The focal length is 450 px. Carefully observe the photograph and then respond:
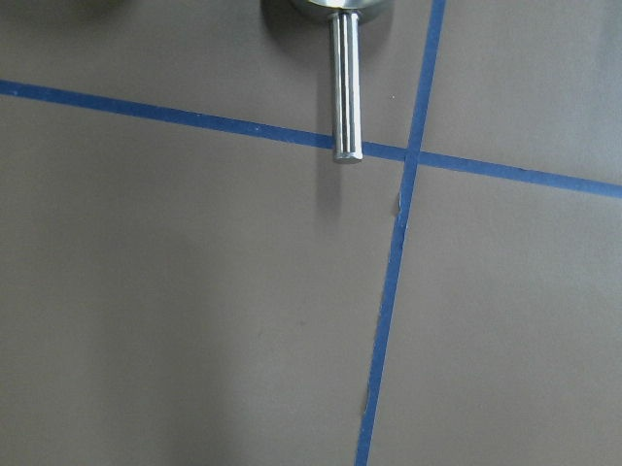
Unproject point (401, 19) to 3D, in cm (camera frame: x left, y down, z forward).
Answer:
(-6.7, -15.8, 33.4)

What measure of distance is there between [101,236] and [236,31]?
177 mm

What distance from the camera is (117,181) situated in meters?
0.32

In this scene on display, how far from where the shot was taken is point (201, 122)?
326mm

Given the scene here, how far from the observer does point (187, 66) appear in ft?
1.06

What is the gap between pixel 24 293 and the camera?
322mm

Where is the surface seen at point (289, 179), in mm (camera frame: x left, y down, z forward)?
(17, -39, 334)

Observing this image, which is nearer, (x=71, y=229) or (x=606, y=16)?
(x=71, y=229)

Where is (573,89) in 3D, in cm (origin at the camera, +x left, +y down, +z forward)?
(-20.4, -11.1, 34.9)

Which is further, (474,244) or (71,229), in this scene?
(474,244)

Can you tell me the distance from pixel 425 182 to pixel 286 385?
0.618ft

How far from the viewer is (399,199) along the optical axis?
0.34 meters

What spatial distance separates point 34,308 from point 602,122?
0.45 meters

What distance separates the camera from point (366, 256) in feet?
1.12

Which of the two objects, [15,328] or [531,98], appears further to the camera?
[531,98]

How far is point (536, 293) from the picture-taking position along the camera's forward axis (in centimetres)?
35.5

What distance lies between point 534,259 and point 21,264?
15.10 inches

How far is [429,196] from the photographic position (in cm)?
34.4

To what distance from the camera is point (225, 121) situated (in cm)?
32.8

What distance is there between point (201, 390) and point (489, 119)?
30.0 centimetres

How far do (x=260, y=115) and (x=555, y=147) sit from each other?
9.02 inches
